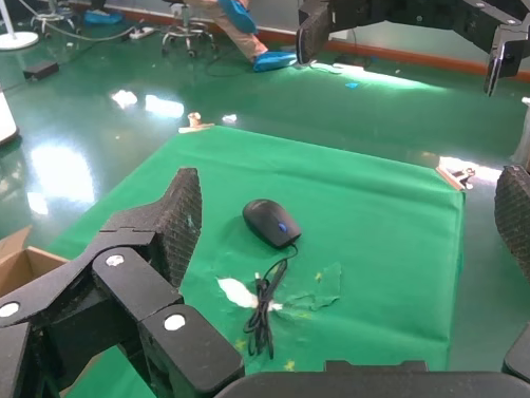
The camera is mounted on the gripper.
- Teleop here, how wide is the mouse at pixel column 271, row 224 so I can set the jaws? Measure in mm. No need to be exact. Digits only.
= 62
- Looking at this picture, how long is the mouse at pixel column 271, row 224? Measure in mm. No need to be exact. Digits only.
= 103
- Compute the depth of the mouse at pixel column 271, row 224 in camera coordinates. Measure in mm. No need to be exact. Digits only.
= 775
